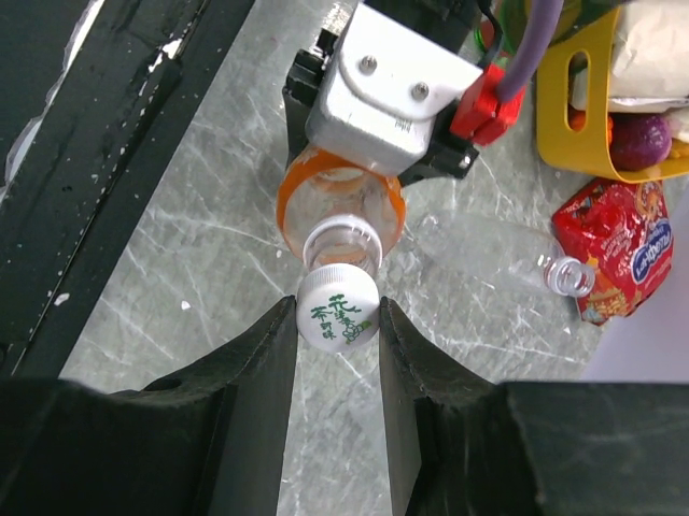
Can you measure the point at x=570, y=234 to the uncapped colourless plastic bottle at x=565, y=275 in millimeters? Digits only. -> 268
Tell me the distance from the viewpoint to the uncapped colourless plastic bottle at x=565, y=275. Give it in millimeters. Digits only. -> 344
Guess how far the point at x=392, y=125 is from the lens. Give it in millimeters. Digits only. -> 144
